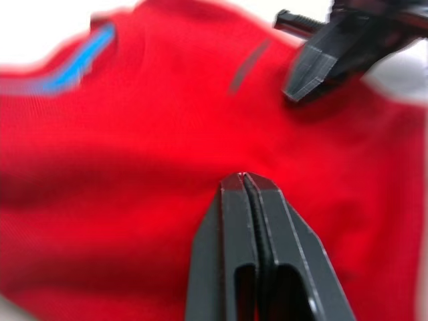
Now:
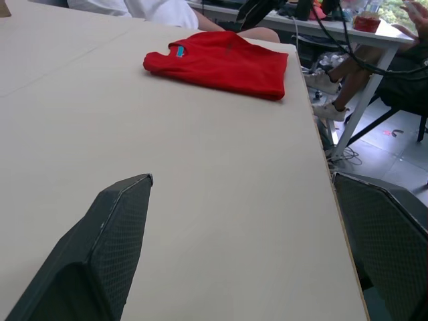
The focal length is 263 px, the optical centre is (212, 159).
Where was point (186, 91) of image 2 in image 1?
out of view
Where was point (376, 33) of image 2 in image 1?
out of view
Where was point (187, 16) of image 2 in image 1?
out of view
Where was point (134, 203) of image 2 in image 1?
on the gripper
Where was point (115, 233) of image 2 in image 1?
on the gripper
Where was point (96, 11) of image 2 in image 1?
out of view
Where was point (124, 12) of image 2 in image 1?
out of view
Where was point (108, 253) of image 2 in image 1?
on the gripper
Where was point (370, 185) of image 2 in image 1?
on the gripper
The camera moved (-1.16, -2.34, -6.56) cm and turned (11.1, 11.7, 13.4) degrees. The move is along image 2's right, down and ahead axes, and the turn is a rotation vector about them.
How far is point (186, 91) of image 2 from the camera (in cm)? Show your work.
Same point in image 1: out of view, so can't triangulate
Depth ≈ 38.2 cm
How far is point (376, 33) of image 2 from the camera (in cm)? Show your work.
Same point in image 1: out of view, so can't triangulate
Depth ≈ 106.8 cm
